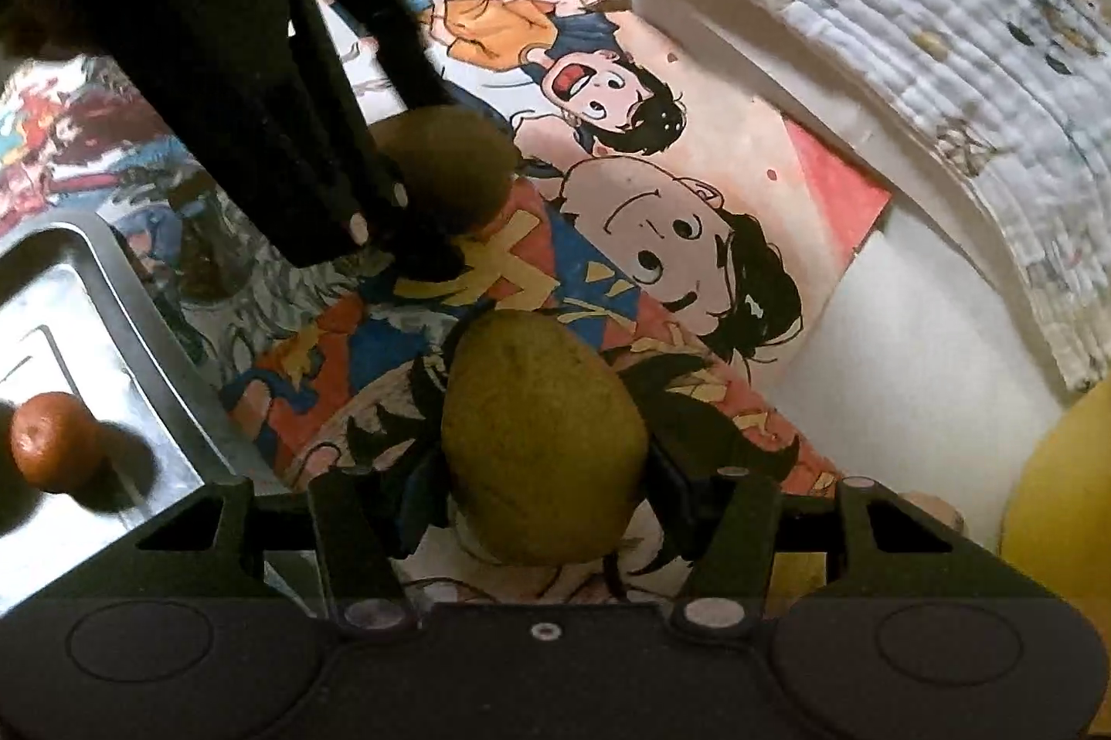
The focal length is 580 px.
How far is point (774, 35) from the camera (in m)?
0.26
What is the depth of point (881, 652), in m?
0.04
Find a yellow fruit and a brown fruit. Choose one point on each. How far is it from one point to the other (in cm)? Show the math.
Yellow fruit: at (541, 429), depth ≈ 11.8 cm
Brown fruit: at (65, 432), depth ≈ 12.5 cm
Gap across the image ≈ 14.4 cm
Depth gap = 12.5 - 11.8 = 0.7 cm
Distance = sqrt(gap across the image^2 + depth gap^2) = sqrt(14.4^2 + 0.7^2) = 14.4 cm
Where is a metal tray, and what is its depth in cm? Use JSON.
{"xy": [52, 307], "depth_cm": 16.4}
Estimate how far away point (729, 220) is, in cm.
26.4
